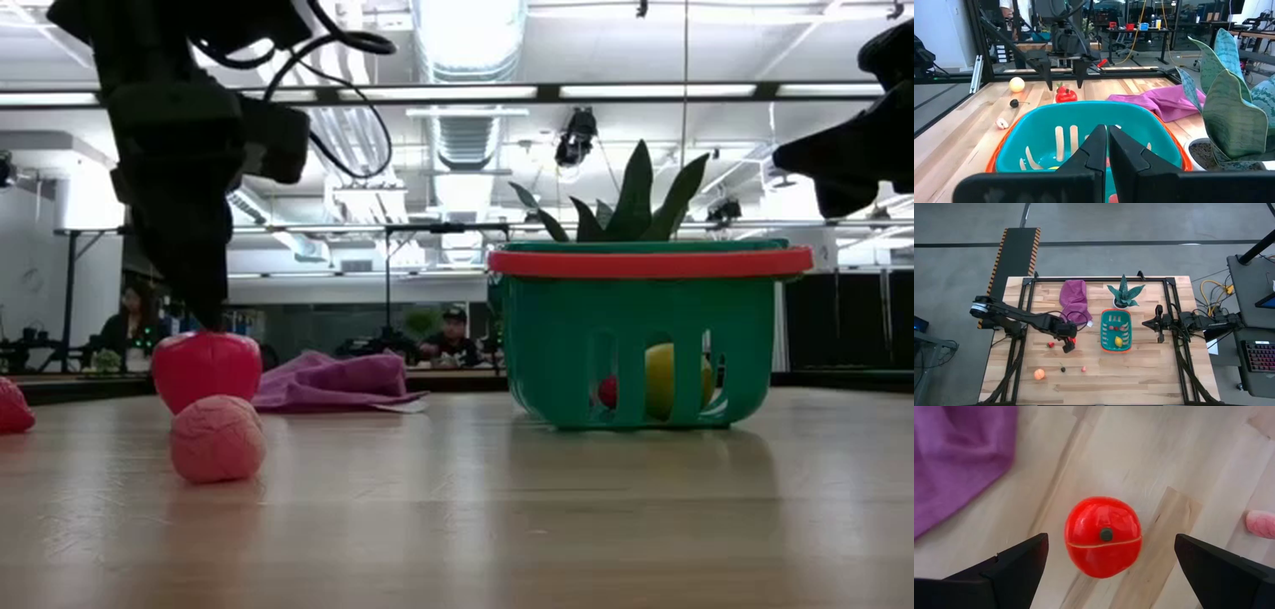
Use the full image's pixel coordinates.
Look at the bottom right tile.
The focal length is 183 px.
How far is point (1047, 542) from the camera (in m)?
0.107
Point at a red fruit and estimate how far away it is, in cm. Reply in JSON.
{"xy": [1103, 544], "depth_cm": 11.6}
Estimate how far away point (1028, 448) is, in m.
0.159
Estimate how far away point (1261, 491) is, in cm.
19.4
